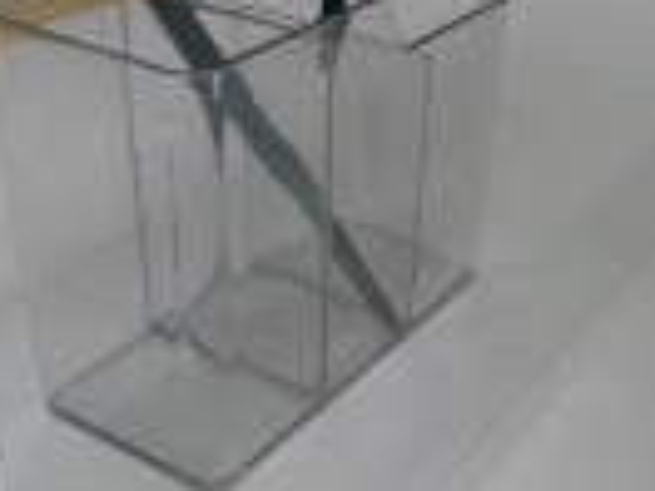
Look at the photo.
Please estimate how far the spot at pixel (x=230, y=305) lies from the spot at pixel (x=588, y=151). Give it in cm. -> I'd say 23.0 cm.
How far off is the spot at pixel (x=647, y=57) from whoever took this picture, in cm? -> Estimated at 50.8 cm.
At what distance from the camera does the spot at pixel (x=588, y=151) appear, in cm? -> It's about 41.5 cm away.
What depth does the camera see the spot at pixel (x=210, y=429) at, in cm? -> I'd estimate 24.2 cm.
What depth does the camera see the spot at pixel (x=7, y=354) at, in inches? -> That's 11.5 in.
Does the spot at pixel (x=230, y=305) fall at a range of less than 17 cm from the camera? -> nope
